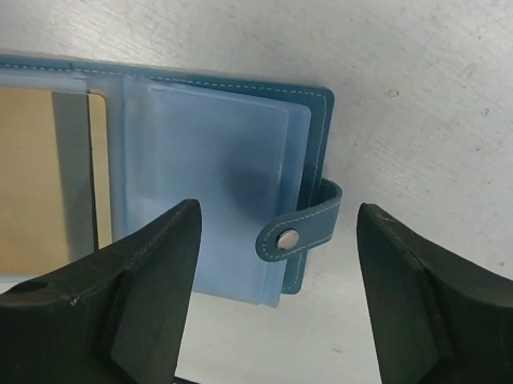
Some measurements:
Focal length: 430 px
Input: does the gripper need to shift right to line up with the gold credit card near (30, 147)
Answer yes or no.
Output: no
Input: What is the fingertip distance to the card holder near (239, 146)?
Output: 4.0 centimetres
Input: In the direction the fingers point, how far is the gold credit card near (30, 147) ahead of the jaws?
Output: 3.1 centimetres
